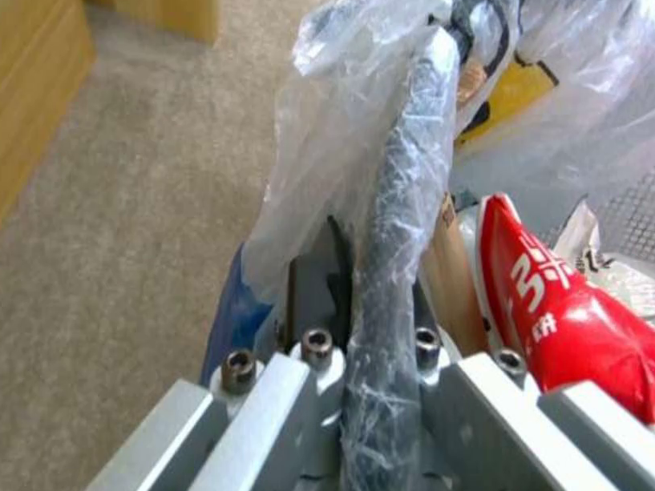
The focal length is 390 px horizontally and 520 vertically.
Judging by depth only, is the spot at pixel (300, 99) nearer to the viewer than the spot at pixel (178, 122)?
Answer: Yes
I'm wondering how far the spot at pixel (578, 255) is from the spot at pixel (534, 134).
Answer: Roughly 4.3 centimetres
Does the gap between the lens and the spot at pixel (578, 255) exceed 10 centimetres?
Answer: Yes
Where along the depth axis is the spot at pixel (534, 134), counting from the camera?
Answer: Roughly 17.0 centimetres
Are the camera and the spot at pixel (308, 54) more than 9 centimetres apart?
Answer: Yes
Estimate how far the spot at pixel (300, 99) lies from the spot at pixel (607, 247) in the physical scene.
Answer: Roughly 15.3 centimetres
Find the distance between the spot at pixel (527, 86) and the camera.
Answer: Roughly 15.3 centimetres
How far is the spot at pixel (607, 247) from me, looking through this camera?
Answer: Roughly 18.9 centimetres
